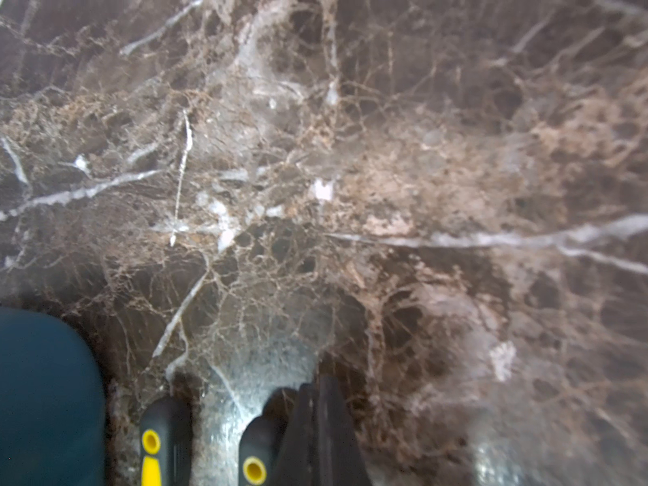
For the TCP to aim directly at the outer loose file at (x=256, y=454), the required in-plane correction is 0.02 metres left and 0.01 metres down.
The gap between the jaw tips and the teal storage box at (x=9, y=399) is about 0.10 metres.
